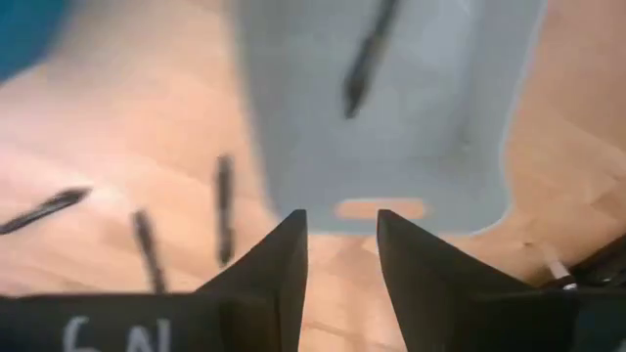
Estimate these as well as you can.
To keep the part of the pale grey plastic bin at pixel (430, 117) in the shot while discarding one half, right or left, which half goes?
left
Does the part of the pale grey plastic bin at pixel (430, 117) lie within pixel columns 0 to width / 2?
no
